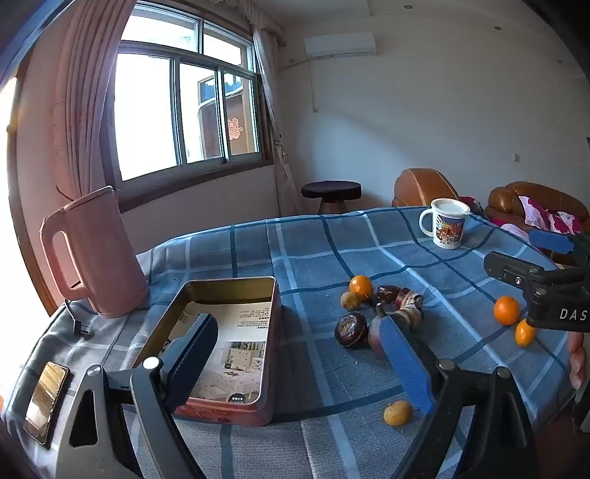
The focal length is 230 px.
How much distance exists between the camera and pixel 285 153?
240.8cm

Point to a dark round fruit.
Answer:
(351,331)

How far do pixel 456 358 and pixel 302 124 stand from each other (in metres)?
2.75

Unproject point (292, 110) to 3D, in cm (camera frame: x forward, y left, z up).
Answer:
(233.5, 5.0, 172.9)

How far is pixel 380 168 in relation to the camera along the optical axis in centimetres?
233.9

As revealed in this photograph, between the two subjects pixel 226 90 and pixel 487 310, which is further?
pixel 226 90

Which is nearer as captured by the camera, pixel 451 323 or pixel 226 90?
pixel 451 323

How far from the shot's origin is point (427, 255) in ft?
1.41

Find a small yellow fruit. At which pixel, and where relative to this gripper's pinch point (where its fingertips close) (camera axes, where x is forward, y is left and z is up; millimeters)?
(350,300), offset (173, -74, -30)

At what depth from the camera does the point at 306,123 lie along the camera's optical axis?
236.9cm

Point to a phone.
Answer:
(46, 402)

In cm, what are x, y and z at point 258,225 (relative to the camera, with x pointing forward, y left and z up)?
(50.5, 8.7, 6.5)

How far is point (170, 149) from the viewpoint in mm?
1245

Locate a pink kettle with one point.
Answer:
(96, 254)

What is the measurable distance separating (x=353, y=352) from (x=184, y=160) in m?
1.58

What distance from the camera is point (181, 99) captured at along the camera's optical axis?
1202 millimetres

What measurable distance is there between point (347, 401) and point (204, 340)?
16.5cm

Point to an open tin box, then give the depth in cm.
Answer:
(272, 350), 22.1 cm

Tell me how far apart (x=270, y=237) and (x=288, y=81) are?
265.1 cm

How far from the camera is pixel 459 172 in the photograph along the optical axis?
198.4cm

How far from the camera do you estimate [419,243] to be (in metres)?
0.48

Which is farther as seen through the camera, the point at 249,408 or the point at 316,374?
the point at 316,374
